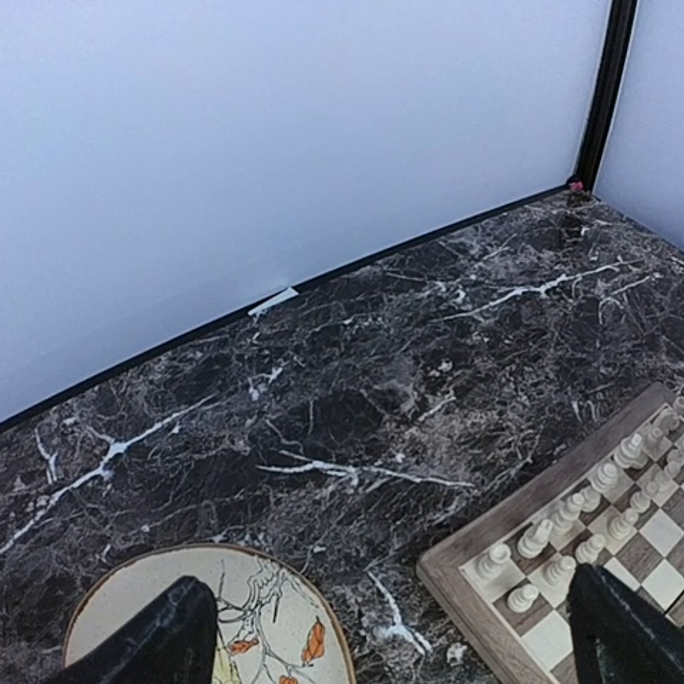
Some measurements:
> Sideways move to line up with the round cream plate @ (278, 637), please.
Roughly 7.0 centimeters to the left for the round cream plate.
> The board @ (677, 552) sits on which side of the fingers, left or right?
Right.
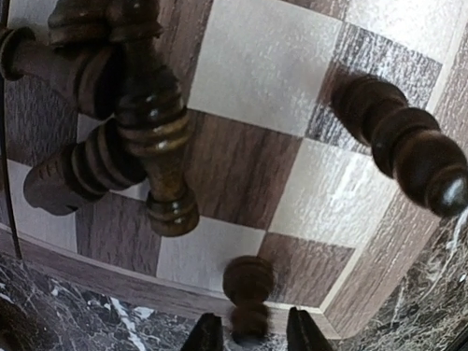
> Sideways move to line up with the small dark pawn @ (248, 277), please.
Roughly 0.2 centimeters to the left for the small dark pawn @ (248, 277).
